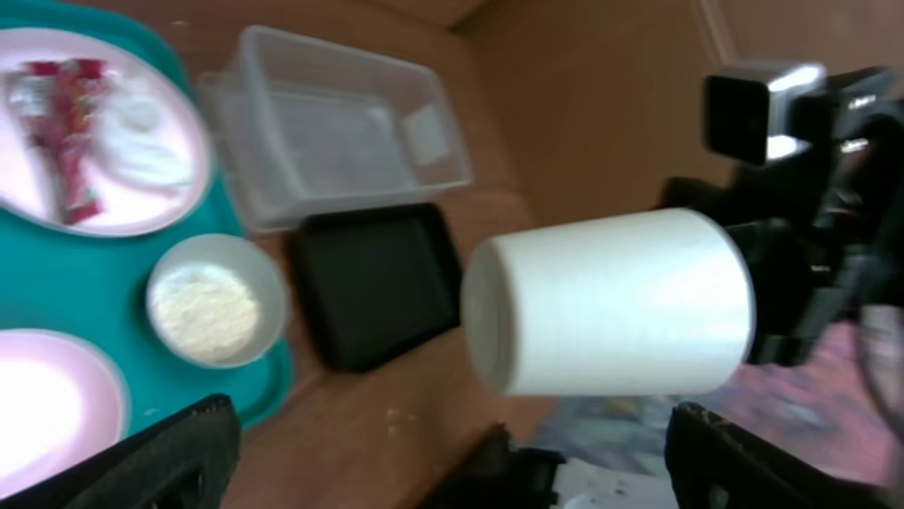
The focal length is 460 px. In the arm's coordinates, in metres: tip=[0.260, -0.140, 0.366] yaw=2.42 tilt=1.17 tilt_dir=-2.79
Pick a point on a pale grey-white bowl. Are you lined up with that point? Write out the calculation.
Pale grey-white bowl: at (228, 252)
Where the gripper would land if lowered straight down: (47, 467)
Gap right in the image ≈ 0.071 m
Gap up in the image ≈ 0.189 m
Image right, in the arm's axes = (cos(yaw), sin(yaw)) = (cos(2.42), sin(2.42)) = (-0.751, 0.661)
Image up, in the arm's axes = (-sin(yaw), cos(yaw)) = (-0.661, -0.751)
Move = gap right × image right + gap up × image up = 0.071 × (-0.751, 0.661) + 0.189 × (-0.661, -0.751) = (-0.178, -0.095) m
New position = tip + move = (0.260, -0.140) + (-0.178, -0.095) = (0.082, -0.235) m
Length of the move = √((-0.178)² + (-0.095)²) = 0.202 m
Lined up (within 0.02 m)? 0.202 ≥ 0.02, so no
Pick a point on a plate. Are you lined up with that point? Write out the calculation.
Plate: at (143, 211)
Where the gripper would land if lowered straight down: (47, 467)
Gap right in the image ≈ -0.002 m
Gap up in the image ≈ 0.210 m
Image right, in the arm's axes = (cos(yaw), sin(yaw)) = (cos(2.42), sin(2.42)) = (-0.751, 0.661)
Image up, in the arm's axes = (-sin(yaw), cos(yaw)) = (-0.661, -0.751)
Move = gap right × image right + gap up × image up = -0.002 × (-0.751, 0.661) + 0.210 × (-0.661, -0.751) = (-0.137, -0.159) m
New position = tip + move = (0.260, -0.140) + (-0.137, -0.159) = (0.123, -0.299) m
Length of the move = √((-0.137)² + (-0.159)²) = 0.210 m
Lined up (within 0.02 m)? 0.210 ≥ 0.02, so no
